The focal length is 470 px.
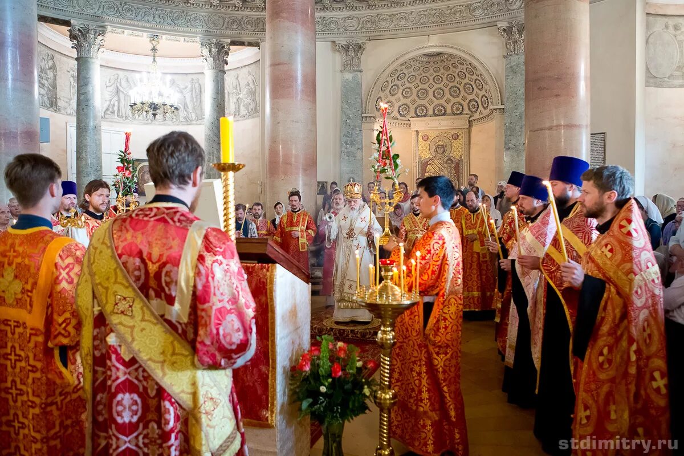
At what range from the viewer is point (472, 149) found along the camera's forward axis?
13727mm

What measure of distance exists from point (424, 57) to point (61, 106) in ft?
38.9

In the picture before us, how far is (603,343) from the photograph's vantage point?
8.64ft

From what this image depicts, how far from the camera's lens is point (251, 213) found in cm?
1108

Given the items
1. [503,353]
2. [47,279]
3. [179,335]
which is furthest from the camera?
[503,353]

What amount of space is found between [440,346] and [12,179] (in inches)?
101

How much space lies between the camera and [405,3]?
1298cm

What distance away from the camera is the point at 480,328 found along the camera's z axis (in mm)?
7172

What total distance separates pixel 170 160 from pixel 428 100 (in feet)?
43.9

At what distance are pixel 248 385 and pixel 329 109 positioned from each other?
11.4 m

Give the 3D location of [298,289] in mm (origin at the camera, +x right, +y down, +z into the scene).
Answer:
(-264, 375, 2875)

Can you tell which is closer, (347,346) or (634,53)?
(347,346)

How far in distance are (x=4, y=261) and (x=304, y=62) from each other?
7.35 m

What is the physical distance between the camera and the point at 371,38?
1336cm

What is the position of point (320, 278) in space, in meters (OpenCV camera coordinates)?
(-0.48, 1.13, 10.52)

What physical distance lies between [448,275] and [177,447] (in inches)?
79.2

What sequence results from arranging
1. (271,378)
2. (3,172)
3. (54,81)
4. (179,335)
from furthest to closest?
(54,81) → (3,172) → (271,378) → (179,335)

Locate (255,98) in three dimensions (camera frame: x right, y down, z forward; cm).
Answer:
(-287, -430, 1557)

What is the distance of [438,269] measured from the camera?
3.14 meters

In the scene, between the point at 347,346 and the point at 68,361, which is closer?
the point at 68,361

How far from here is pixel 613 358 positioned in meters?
2.61

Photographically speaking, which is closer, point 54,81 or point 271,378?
point 271,378

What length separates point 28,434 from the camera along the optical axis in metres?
2.21
